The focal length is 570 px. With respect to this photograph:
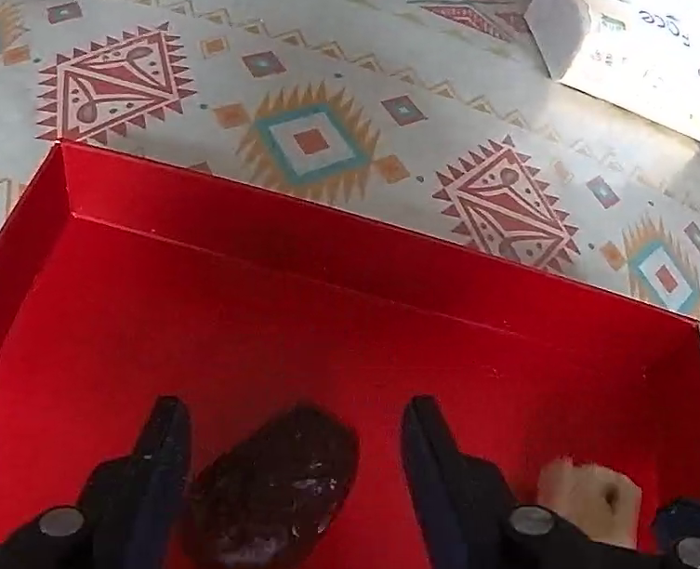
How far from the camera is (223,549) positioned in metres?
0.117

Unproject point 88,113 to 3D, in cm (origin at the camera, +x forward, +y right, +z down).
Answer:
(21.3, -10.8, -7.1)

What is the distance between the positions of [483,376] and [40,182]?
6.07 inches

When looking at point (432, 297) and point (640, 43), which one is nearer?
point (432, 297)

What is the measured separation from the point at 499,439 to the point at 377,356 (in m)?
0.049

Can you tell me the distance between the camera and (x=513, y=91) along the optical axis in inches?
12.15

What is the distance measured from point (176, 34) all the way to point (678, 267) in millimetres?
284

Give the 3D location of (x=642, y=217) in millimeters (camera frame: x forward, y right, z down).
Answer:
(279, 159, -34)

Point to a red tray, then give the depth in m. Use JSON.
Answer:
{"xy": [347, 231], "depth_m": 0.172}

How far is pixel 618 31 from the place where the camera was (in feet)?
0.954

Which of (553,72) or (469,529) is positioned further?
(553,72)

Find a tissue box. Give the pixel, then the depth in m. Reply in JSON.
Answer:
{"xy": [635, 45], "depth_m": 0.295}

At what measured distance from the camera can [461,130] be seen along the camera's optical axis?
27.1 cm

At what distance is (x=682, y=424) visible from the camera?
0.180m

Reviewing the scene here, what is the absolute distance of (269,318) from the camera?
0.179 meters

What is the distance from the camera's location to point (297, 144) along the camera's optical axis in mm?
233

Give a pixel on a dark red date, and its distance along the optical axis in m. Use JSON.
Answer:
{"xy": [277, 500], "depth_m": 0.124}

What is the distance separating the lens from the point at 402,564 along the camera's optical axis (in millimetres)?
147

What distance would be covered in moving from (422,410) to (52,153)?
12.7 cm

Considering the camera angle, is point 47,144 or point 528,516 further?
point 47,144
